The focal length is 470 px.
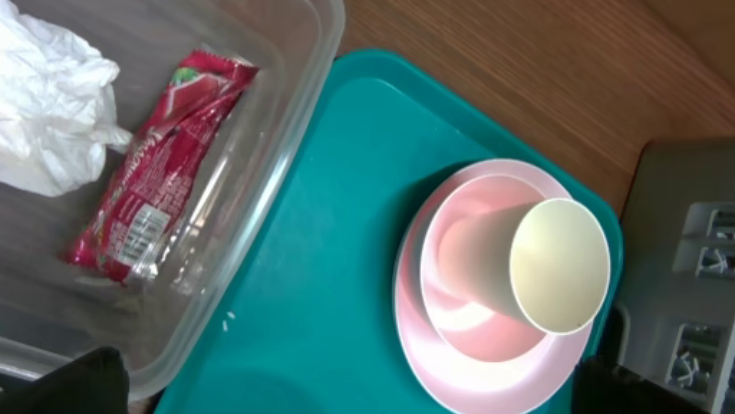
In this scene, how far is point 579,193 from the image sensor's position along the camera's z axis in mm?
386

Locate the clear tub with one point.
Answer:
(320, 13)

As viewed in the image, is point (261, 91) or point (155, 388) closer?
point (155, 388)

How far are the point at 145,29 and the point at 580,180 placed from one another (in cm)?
35.1

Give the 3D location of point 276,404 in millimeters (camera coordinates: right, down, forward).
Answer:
(-56, 122, 284)

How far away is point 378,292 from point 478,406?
0.111 metres

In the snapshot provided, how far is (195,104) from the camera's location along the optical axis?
0.250 metres

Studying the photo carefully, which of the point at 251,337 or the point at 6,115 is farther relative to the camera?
the point at 251,337

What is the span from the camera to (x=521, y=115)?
1.244 ft

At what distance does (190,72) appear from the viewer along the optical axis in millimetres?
253

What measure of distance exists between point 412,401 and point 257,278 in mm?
143

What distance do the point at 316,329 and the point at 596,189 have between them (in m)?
0.279

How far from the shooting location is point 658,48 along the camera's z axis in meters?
0.456

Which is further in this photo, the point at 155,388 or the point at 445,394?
the point at 445,394

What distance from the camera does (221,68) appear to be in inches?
10.20

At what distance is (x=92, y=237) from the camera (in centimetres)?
22.8

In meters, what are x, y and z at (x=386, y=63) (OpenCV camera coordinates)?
(0.013, -0.095, 0.311)

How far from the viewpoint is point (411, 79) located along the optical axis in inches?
12.57
